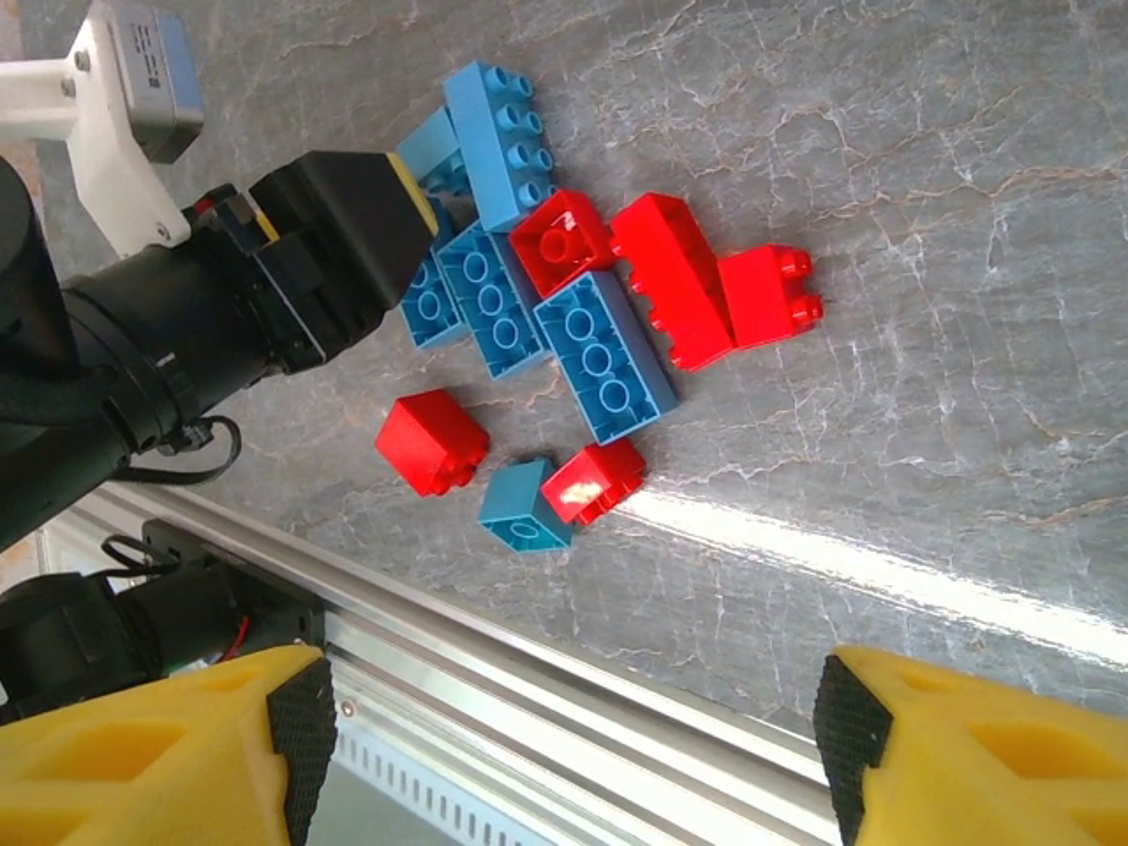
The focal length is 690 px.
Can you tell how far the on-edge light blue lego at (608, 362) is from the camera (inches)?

10.8 in from the camera.

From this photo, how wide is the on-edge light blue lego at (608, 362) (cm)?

About 3.7 cm, judging by the image.

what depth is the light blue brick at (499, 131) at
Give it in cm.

It's roughly 27.4 cm from the lens.

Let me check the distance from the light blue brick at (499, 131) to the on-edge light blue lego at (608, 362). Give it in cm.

Somewhere around 10.2 cm.

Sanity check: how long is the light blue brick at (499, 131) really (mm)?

Around 64 mm long.

